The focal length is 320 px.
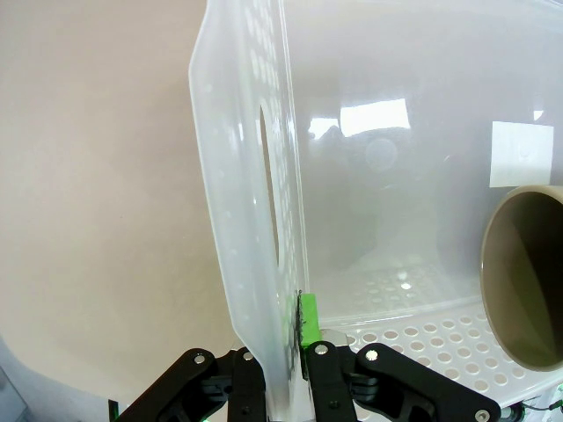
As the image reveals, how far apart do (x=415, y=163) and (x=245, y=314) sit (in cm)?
12.3

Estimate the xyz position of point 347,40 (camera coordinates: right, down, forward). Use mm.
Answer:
(33, -87, 139)

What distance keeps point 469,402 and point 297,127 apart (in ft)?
0.457

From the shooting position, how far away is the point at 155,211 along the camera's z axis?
0.623 feet

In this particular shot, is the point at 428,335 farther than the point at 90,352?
No

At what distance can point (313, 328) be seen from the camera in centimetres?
11.0

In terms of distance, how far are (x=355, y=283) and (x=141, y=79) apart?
0.176 m

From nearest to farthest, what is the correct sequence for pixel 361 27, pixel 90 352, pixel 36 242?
pixel 361 27
pixel 36 242
pixel 90 352

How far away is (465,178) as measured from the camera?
0.158m

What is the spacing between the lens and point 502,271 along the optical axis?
161 mm

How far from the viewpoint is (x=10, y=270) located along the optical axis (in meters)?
0.241

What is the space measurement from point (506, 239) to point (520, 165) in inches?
1.81

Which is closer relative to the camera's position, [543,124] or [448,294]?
[543,124]

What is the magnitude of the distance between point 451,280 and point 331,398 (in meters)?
0.148

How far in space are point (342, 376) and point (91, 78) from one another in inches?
8.20

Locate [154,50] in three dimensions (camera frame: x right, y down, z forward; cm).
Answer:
(-7.1, -9.3, 15.4)

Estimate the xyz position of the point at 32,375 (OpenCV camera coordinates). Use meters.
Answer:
(-0.366, 0.235, 0.320)

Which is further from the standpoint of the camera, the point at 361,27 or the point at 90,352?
the point at 90,352

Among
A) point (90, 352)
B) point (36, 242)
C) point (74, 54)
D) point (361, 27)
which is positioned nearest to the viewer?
point (361, 27)

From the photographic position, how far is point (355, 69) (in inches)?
5.66

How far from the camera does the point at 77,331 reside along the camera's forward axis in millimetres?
250

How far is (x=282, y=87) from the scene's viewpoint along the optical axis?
13.8 cm

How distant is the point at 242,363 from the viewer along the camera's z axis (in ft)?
0.297
